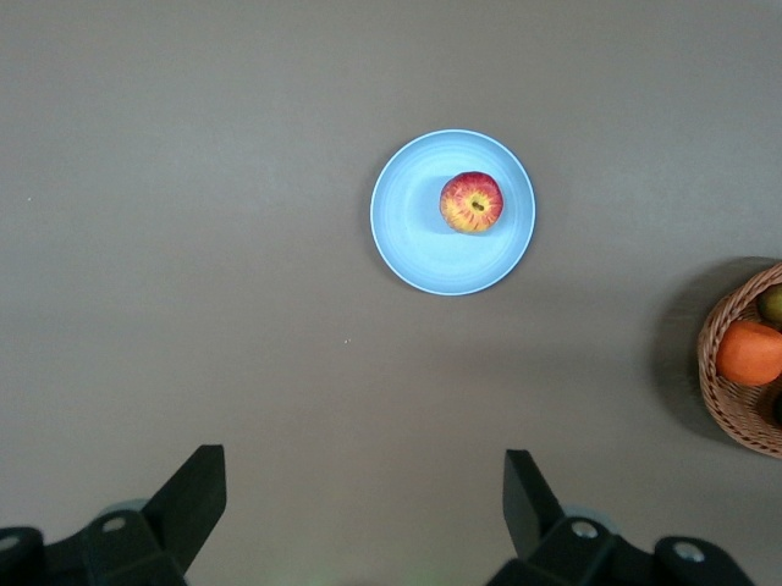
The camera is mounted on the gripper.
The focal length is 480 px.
**Question:** Suppose the camera sits at the origin with axes x right, y down, z forward. Where, in centimeters, is the apple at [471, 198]?
**Answer:** (8.6, -11.3, 53.4)

